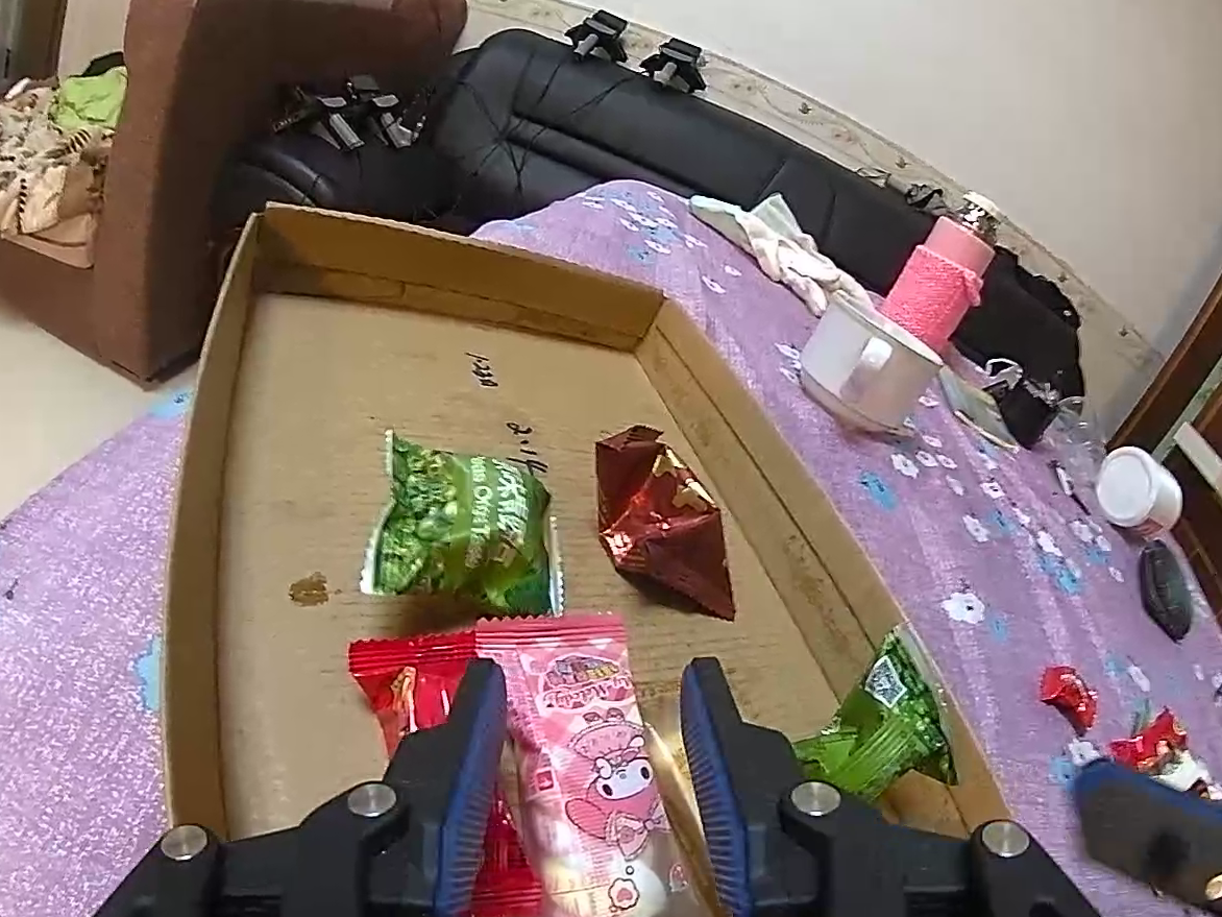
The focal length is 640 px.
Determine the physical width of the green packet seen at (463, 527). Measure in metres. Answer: Maybe 0.044 m.
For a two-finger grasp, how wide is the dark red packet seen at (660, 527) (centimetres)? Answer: My estimate is 3.9 cm.
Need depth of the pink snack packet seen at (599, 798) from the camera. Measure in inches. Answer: I'd estimate 5.0 in.
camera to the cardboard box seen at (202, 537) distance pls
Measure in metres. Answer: 0.135 m.
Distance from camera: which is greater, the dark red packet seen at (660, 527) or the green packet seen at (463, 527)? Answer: It would be the dark red packet.
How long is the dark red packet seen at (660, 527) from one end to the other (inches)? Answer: around 2.3 in
